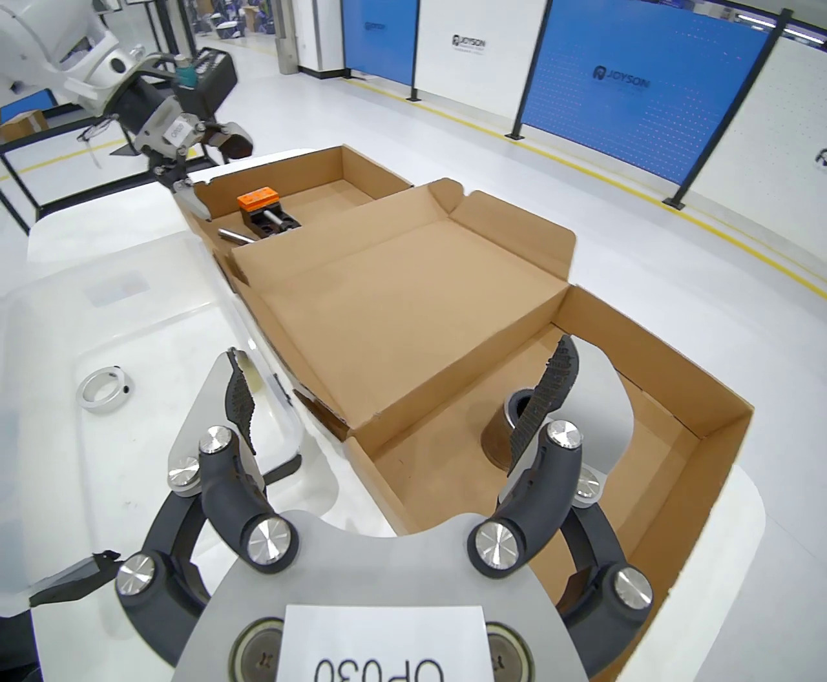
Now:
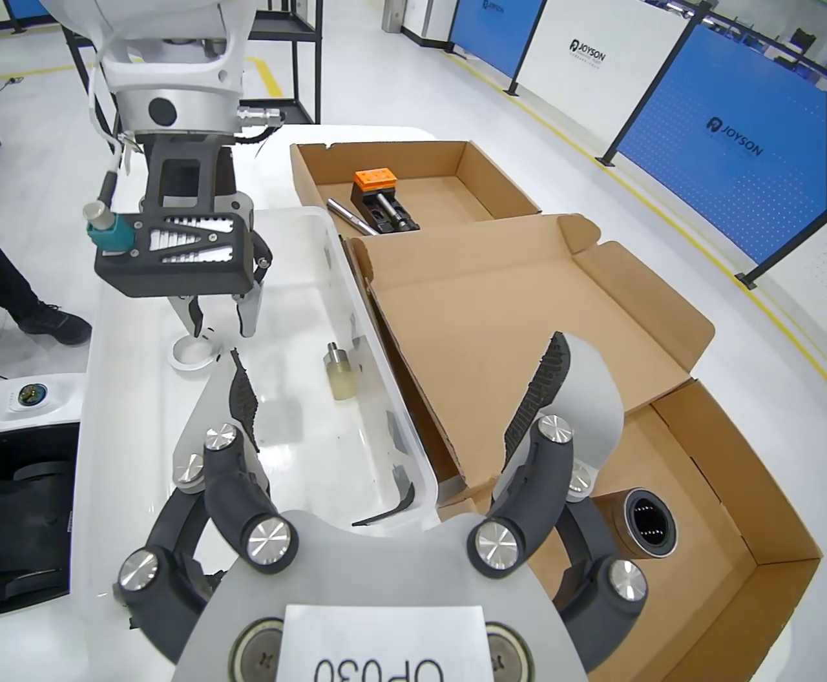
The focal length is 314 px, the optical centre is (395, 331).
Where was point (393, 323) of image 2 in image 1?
[278, 313]
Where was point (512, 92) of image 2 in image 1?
[414, 98]
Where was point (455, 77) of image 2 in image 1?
[359, 99]
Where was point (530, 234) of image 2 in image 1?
[404, 207]
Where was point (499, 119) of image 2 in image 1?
[406, 125]
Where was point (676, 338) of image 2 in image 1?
[547, 254]
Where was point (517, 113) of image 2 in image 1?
[424, 115]
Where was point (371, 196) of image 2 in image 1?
[258, 214]
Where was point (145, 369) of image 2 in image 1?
[63, 418]
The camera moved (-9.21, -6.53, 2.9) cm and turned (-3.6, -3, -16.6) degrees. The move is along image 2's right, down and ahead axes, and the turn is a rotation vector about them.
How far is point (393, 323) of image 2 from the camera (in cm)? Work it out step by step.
Same point in image 1: (278, 313)
Lens distortion: small
Without the rotation = (278, 313) rotated by (3.6, 3, 16.6) degrees = (308, 264)
Parallax in x = 308 − 393 = -85 px
Pixels from centre = 308 − 395 = -87 px
Depth = (focal length × move right − pixels from centre × move ahead) ÷ parallax = (314 × (-9.21) − (-87) × 2.9) ÷ (-85) = (-2891.94 − (-252.3)) ÷ (-85) = -2639.64 ÷ (-85) = 31.1 cm
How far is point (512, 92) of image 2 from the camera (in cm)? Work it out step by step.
Same point in image 1: (414, 98)
Lens distortion: too large to triangulate
Estimated depth ≈ 308.1 cm
